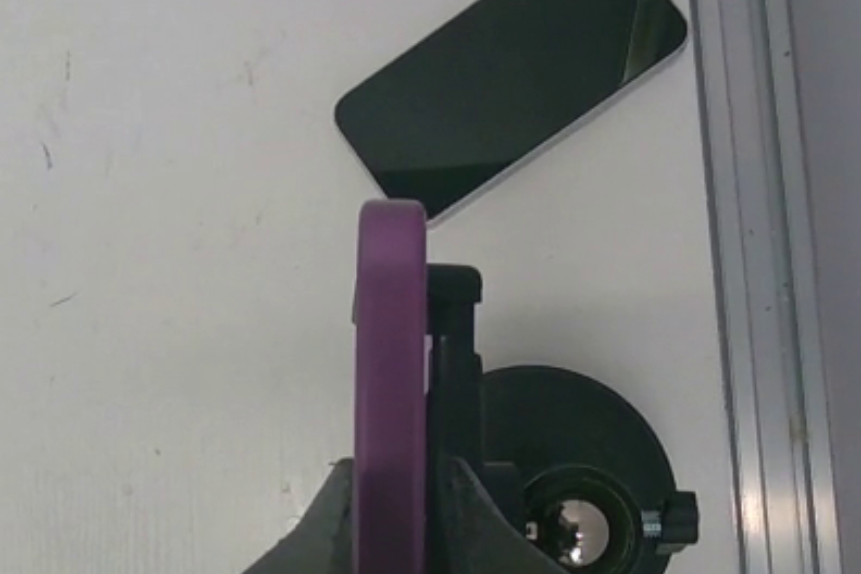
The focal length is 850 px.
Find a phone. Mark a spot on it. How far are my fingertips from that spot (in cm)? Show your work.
Where the fingertips would meet: at (403, 479), depth: about 14.9 cm
Phone: at (579, 25), depth: about 36.1 cm
Forward = object depth - fingertip depth = 36.1 - 14.9 = 21.2 cm
Right of the fingertips: about 7.3 cm
Down from the fingertips: about -16.9 cm
Distance = sqrt(forward^2 + right^2 + down^2) = sqrt(21.2^2 + 7.3^2 + (-16.9)^2) = 28.1 cm
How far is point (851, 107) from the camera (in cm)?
32.1
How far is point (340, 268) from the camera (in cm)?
36.9
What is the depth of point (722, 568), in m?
0.339
